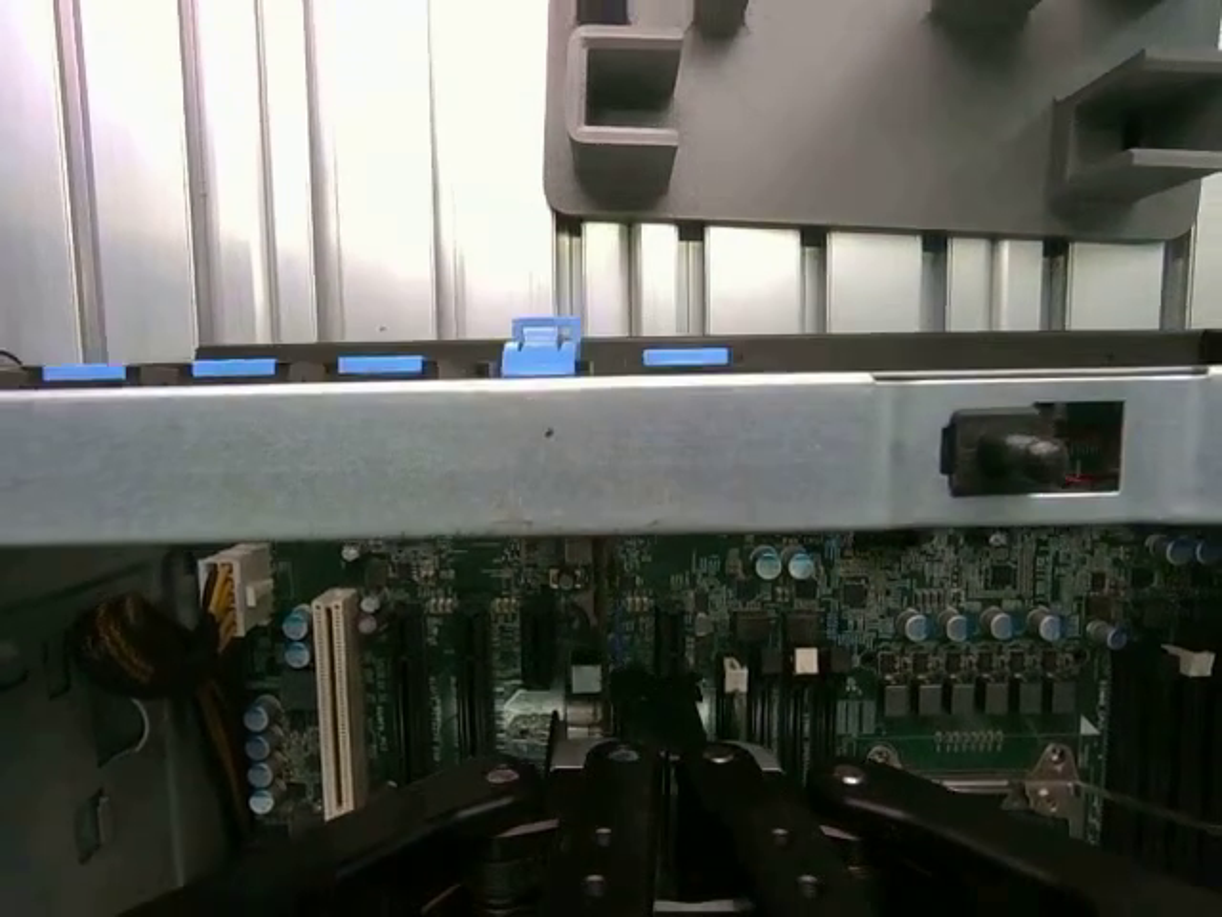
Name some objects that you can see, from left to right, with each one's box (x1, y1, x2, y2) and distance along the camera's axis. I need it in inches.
1. green motherboard: [242, 527, 1218, 825]; 9.2 in
2. gray plastic part: [544, 0, 1222, 241]; 9.2 in
3. gray plastic part: [1052, 52, 1222, 206]; 8.8 in

